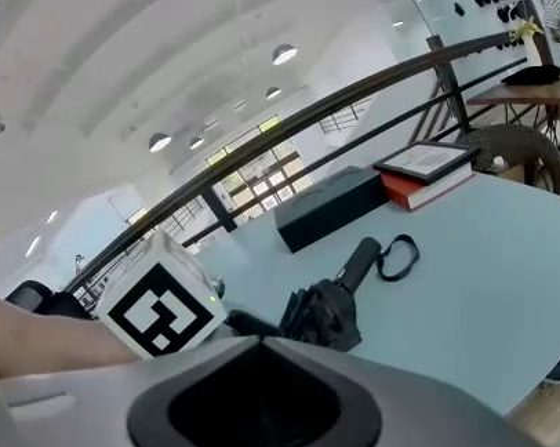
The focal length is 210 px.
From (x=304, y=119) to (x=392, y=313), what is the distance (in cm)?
80.8

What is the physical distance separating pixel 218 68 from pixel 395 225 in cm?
592.7

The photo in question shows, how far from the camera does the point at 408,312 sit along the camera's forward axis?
207mm

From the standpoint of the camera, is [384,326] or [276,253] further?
[276,253]

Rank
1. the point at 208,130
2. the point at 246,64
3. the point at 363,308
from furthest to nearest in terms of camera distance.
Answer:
the point at 208,130, the point at 246,64, the point at 363,308

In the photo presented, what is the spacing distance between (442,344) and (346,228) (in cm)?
28.8

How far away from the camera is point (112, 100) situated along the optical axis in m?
3.116

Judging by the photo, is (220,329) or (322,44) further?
(322,44)

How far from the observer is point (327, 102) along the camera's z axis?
0.807 m

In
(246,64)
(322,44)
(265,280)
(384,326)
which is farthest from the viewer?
(246,64)

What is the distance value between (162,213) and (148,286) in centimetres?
90.4

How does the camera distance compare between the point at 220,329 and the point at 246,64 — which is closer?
the point at 220,329

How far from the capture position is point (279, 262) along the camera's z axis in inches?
17.59

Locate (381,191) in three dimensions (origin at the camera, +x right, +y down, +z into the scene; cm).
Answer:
(21.2, -6.9, 41.5)

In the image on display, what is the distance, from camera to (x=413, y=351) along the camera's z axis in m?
0.170

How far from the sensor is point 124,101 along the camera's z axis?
11.158ft

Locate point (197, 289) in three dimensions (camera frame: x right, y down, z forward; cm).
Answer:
(-5.2, 4.1, 12.1)

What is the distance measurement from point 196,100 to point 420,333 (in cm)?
653.9

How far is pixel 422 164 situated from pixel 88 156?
5.648 metres

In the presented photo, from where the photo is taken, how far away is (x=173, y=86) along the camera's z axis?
13.213ft

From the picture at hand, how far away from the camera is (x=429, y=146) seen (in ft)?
1.421

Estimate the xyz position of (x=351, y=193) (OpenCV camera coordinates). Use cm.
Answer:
(14.4, -6.1, 41.3)

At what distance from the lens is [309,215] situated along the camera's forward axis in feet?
1.383
